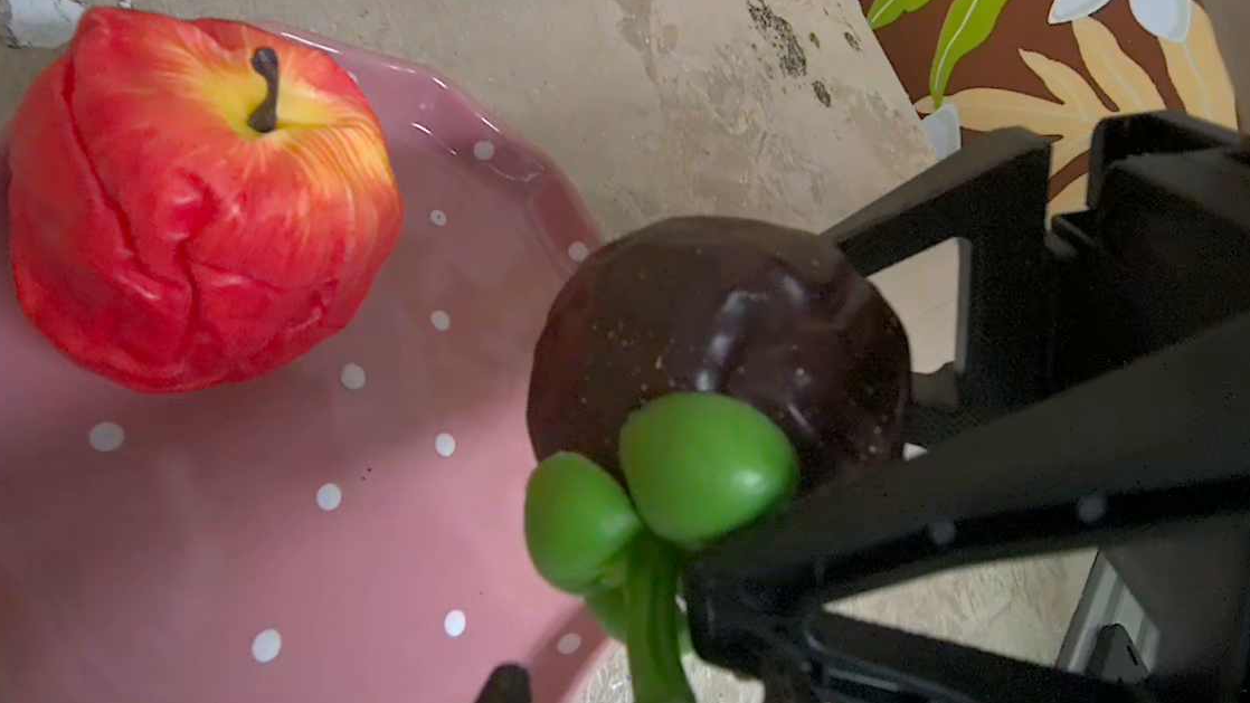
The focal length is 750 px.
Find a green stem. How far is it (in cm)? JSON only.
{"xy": [655, 665], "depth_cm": 9.7}
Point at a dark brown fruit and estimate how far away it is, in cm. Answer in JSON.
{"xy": [721, 330], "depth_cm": 10.7}
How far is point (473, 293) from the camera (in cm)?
24.2
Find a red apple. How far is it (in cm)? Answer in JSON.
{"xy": [204, 199], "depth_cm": 13.3}
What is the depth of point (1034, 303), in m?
0.145
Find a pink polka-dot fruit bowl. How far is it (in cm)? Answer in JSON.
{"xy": [228, 550], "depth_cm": 17.1}
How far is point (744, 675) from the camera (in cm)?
9.7
